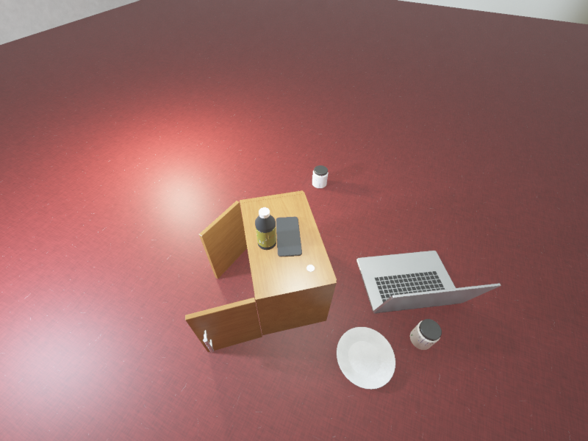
> Q: distance between point x=283, y=294 and the phone at x=288, y=237?
(a) 0.42 m
(b) 0.20 m
(c) 0.91 m
(b) 0.20 m
> Check whether the distance from the camera to the phone at x=288, y=237 exceeds 0.4 m.
(a) No
(b) Yes
(b) Yes
> Along the viewing direction, how far away is the bottle at x=265, y=229?
(a) 0.84 m
(b) 1.74 m
(a) 0.84 m
> Find the distance between the bottle at x=265, y=229 and the jar at x=425, y=334.
(a) 0.29 m
(b) 0.14 m
(c) 0.62 m
(d) 0.06 m
(c) 0.62 m
> Which of these is closer to the viewer: point x=220, y=256 or the jar at x=425, y=334?
(a) the jar at x=425, y=334
(b) point x=220, y=256
(a) the jar at x=425, y=334
> Can you tell how far point x=367, y=334 is from the camera?
(a) 0.68 m
(b) 1.02 m
(c) 0.31 m
(d) 0.46 m
(b) 1.02 m
